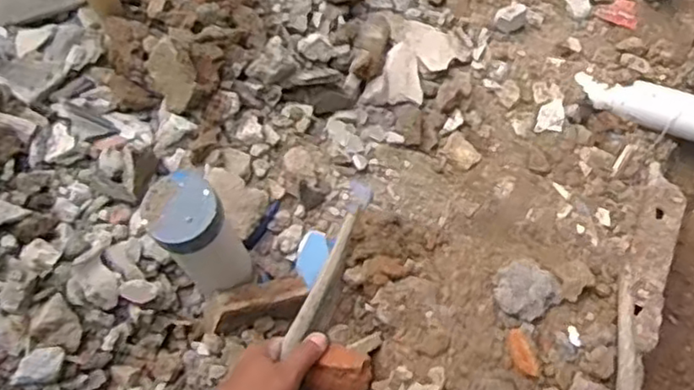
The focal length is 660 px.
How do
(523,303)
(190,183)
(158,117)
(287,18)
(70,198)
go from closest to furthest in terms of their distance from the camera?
(523,303)
(190,183)
(70,198)
(158,117)
(287,18)

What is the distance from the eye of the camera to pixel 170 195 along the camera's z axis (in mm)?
1024

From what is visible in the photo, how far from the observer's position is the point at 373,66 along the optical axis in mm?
1602

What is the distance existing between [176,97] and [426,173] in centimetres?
61.7

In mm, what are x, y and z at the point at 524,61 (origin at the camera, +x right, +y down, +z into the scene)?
(478, -360, 1771)

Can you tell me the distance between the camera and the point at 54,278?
3.698 feet

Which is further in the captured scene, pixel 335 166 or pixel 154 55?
pixel 335 166

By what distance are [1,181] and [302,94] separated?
2.155 feet

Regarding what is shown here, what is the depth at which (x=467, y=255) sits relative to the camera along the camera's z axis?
27.91 inches

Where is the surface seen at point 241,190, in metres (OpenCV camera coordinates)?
(-0.217, -0.009, 1.345)

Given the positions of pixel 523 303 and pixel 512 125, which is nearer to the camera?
pixel 523 303

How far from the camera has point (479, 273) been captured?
2.198ft

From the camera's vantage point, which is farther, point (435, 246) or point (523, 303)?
point (435, 246)

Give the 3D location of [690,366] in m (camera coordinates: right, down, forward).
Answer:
(0.852, 0.426, 1.633)

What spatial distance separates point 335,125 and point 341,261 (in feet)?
2.999

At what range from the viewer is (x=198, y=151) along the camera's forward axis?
4.558 ft

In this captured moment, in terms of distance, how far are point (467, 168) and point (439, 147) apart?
8.7 centimetres

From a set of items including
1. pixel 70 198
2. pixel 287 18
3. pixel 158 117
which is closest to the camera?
pixel 70 198

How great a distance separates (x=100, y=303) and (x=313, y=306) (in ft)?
2.056

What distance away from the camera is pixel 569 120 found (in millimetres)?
1715

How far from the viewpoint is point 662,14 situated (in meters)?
1.865

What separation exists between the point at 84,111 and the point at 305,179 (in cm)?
47.7

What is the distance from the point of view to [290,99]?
4.990 feet
